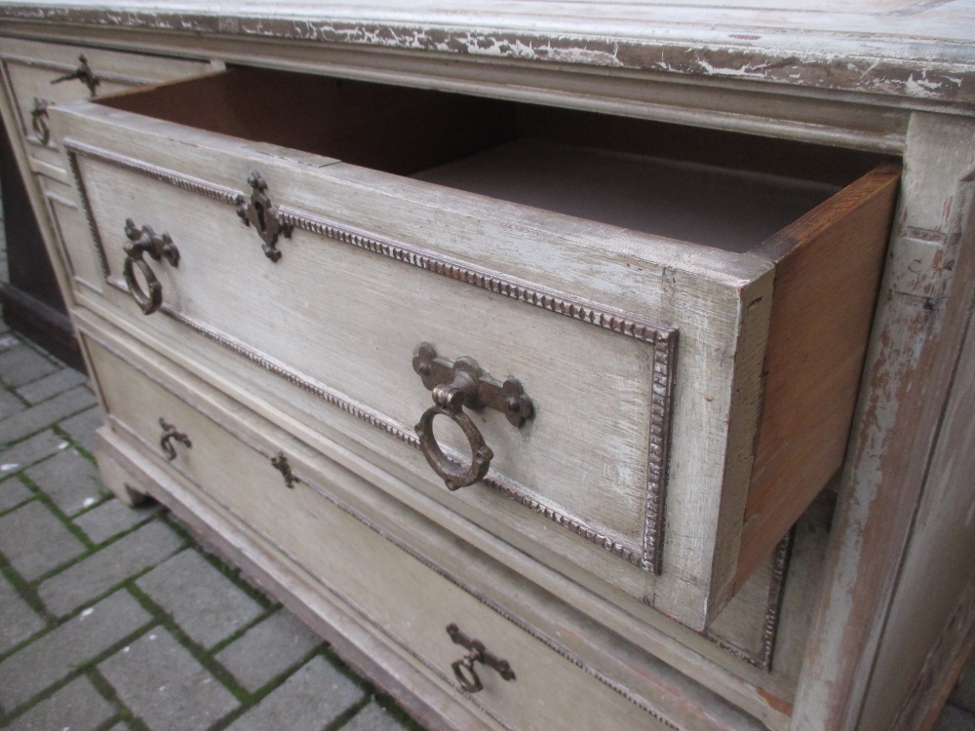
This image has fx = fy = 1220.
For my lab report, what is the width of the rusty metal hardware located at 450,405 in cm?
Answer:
7.7 cm
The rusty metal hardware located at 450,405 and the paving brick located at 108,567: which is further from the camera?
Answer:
The paving brick
